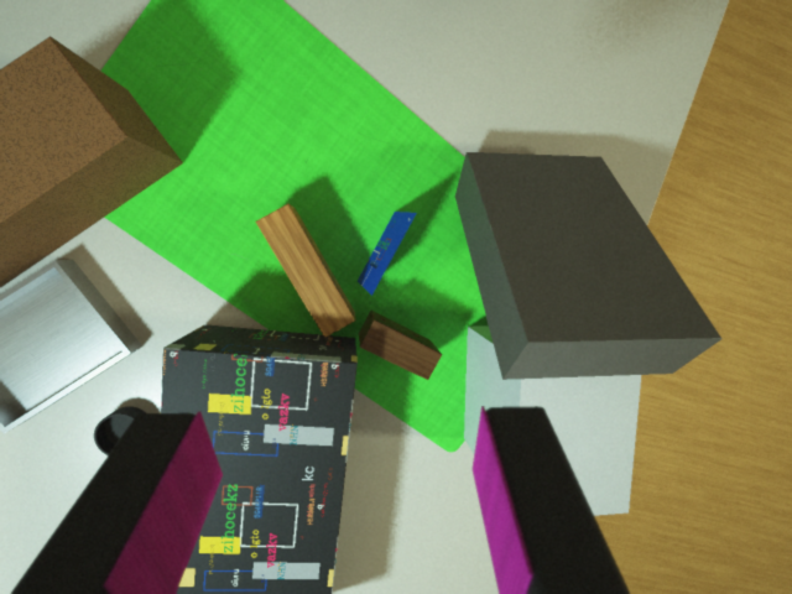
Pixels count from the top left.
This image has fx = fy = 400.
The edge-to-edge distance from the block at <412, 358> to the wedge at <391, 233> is 21 millimeters.
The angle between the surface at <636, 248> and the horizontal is 45°.
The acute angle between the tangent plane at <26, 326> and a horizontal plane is 0°.
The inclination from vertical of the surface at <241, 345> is 0°.
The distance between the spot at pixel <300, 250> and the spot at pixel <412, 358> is 120 millimeters.
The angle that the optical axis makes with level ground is 80°.
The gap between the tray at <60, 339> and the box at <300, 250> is 141 millimeters.
